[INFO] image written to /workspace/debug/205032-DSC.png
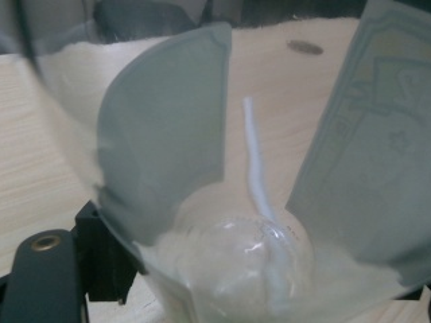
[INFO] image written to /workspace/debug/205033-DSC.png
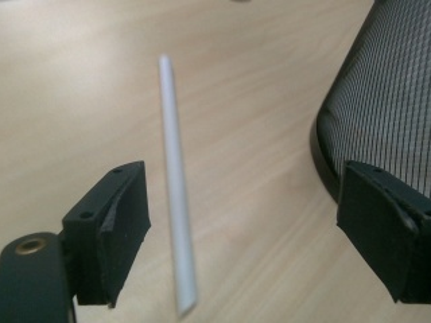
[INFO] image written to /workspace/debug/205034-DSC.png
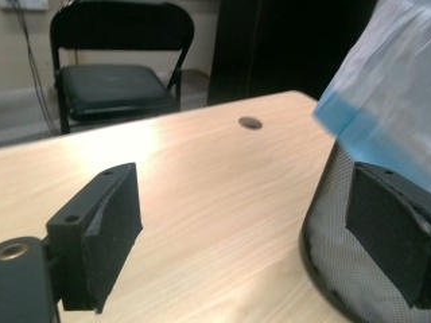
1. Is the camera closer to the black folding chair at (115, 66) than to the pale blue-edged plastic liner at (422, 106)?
no
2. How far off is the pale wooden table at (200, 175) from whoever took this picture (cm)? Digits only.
43.7
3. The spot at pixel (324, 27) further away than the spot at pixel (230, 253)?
yes
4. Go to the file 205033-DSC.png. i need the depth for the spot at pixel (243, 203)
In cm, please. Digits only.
22.2
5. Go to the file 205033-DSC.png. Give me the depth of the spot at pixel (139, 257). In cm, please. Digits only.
18.5
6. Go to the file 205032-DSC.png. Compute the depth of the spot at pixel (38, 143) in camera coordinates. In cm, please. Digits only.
22.8
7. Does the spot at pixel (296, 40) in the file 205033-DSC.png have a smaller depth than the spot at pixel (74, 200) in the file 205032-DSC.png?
no
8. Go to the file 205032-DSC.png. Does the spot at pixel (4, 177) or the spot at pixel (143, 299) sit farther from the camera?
spot at pixel (4, 177)
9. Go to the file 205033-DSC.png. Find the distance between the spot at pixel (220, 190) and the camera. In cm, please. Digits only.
22.6
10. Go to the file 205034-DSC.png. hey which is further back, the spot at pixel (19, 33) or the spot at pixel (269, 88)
spot at pixel (269, 88)
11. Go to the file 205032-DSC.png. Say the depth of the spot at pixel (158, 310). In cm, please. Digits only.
15.8
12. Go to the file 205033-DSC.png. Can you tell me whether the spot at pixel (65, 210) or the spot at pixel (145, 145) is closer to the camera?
spot at pixel (65, 210)
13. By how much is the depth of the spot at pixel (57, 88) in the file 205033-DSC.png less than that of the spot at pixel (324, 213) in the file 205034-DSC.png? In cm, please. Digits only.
5.3
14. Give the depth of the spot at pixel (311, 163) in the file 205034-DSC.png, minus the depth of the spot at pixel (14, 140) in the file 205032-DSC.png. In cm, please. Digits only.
28.7
